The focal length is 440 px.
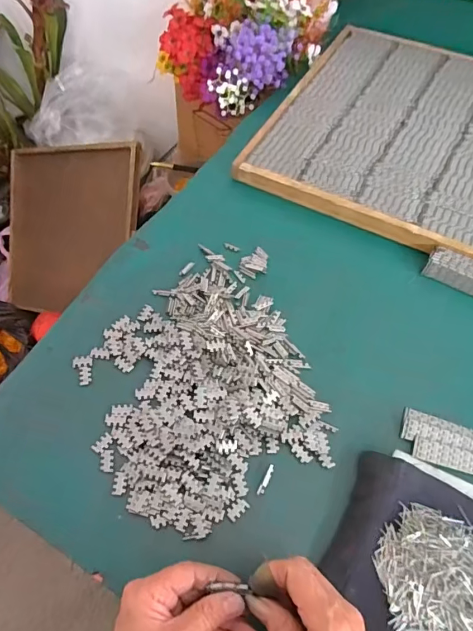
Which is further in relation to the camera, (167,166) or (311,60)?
(167,166)

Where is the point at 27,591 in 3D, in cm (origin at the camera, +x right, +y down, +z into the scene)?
(-47.0, 62.0, 88.4)

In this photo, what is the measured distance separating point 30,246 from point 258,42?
69.0cm

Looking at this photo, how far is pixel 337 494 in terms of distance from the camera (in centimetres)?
42.0

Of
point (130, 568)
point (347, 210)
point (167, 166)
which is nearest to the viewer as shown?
point (130, 568)

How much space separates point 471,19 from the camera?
0.778 metres

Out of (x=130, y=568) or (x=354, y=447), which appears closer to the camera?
(x=130, y=568)

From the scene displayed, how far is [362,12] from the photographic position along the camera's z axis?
2.681 feet

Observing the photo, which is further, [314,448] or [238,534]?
[314,448]

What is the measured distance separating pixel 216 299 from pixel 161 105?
2.483 feet

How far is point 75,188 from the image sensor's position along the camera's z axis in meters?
1.010

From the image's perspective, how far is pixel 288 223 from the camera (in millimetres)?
609

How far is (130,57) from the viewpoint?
3.427ft

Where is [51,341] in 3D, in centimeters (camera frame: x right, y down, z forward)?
(-21.2, 3.1, 47.6)

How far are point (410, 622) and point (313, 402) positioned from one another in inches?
7.98

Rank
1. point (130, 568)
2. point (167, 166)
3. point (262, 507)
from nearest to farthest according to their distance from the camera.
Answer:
point (130, 568)
point (262, 507)
point (167, 166)

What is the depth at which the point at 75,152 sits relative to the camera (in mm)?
1008

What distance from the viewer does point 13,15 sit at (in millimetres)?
1074

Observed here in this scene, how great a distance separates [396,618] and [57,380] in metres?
0.380

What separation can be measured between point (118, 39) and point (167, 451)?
3.264 ft

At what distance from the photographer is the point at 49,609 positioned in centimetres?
87.0

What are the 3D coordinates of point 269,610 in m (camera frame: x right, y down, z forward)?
(0.023, 0.220, 0.313)

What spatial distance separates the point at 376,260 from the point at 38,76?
3.302 feet
